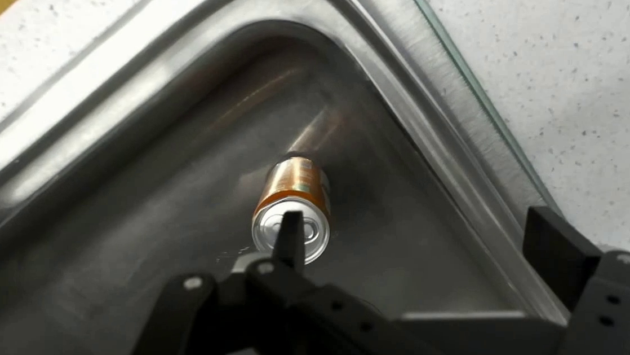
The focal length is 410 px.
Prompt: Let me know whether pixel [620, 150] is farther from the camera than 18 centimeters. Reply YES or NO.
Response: YES

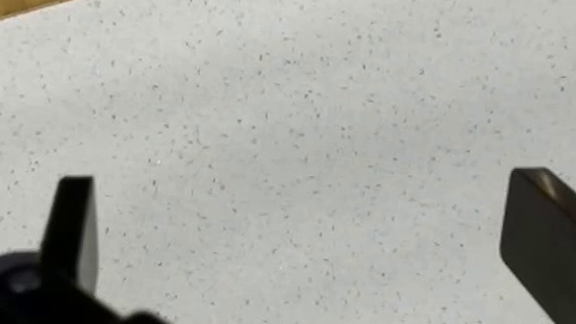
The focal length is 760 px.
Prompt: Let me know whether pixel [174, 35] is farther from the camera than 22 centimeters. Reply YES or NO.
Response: YES

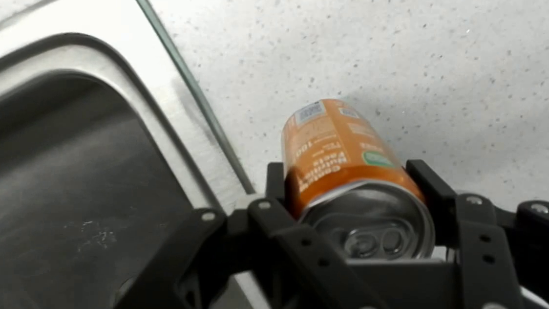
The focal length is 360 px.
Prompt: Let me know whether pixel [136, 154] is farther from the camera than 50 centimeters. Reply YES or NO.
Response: NO

